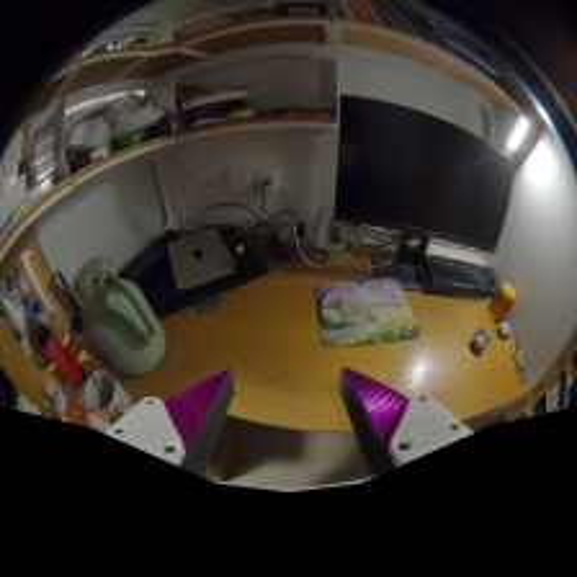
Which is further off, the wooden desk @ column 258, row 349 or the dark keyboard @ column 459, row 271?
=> That's the dark keyboard.
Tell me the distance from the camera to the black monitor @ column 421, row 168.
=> About 41.4 cm.
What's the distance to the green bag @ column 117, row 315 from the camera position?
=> Roughly 31.0 cm from the viewpoint.
